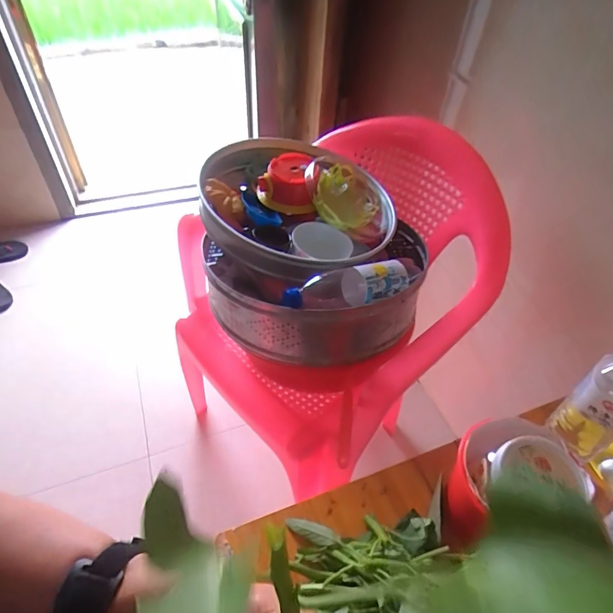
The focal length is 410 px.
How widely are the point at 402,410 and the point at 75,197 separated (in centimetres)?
159.0

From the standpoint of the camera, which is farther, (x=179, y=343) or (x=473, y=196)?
(x=179, y=343)

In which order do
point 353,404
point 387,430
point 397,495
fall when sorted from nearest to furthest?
point 397,495
point 353,404
point 387,430

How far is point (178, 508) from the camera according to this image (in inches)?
6.57

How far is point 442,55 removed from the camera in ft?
3.721

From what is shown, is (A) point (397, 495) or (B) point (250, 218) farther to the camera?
(B) point (250, 218)

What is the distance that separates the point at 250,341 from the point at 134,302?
0.833 metres

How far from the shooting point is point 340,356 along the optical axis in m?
0.634

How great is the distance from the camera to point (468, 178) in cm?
72.3

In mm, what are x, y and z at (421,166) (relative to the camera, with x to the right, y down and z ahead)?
(223, -271, 793)

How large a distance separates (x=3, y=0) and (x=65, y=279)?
0.966m

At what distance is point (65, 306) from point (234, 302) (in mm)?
1030

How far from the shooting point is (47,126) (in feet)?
5.379

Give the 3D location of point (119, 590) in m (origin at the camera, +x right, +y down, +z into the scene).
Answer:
(-0.128, 0.194, 0.280)

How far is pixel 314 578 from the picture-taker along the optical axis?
421mm

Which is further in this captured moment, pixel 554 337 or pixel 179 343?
pixel 554 337

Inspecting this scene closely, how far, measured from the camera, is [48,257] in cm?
147.7

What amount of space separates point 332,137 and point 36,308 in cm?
112.7

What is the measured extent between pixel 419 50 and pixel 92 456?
139.9 cm

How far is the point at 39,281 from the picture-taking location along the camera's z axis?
141.0cm

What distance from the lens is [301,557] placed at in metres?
0.435

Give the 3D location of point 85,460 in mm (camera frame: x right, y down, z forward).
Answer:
(-593, 412, 1101)

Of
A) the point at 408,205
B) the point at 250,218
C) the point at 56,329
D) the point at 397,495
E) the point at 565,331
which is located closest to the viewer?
the point at 397,495
